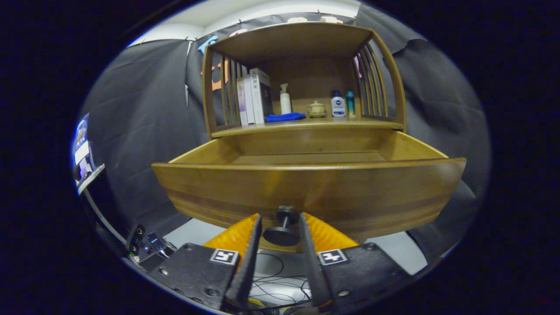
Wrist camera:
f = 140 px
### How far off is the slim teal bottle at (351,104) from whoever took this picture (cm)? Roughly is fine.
55cm

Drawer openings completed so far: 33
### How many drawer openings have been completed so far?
33 drawer openings have been completed so far.

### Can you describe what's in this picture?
A gripper with orange fingers is at the round dark knob of an open wooden drawer, below a shelf holding bottles, books or boxes, a small pot and something blue.

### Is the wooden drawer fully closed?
No, the drawer is pulled open.

